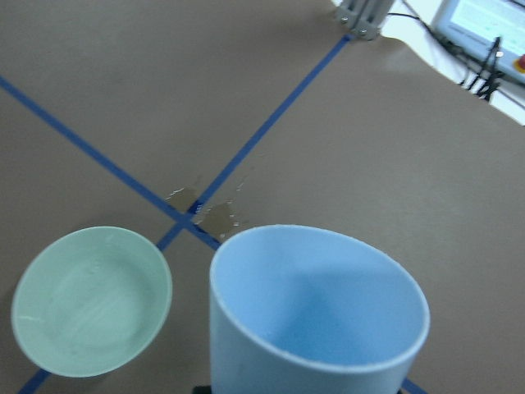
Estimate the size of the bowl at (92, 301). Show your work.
Real size ≈ 12.6 cm
Edges: (42, 252), (141, 351)
Apparent size = √((141 - 42)² + (351 - 252)²) = 140 px
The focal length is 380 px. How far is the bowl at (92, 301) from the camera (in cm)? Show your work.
Distance = focal length × real size / apparent size = 380 × 12.6 / 140 = 34.2 cm
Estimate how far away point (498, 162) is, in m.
0.524
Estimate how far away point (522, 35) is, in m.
0.791
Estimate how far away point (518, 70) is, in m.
0.744
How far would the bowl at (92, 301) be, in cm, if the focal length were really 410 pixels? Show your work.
Distance = focal length × real size / apparent size = 410 × 12.6 / 140 = 36.9 cm
